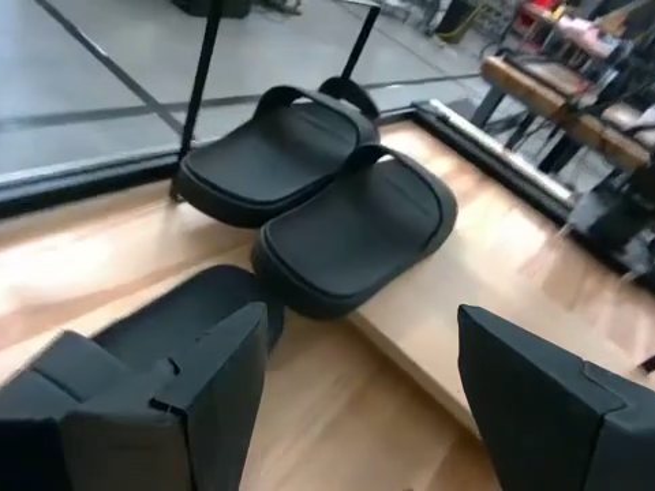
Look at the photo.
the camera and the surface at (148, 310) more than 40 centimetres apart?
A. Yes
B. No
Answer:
B
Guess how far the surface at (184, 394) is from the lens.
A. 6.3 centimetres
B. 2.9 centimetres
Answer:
A
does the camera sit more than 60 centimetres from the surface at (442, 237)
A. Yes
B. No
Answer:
B
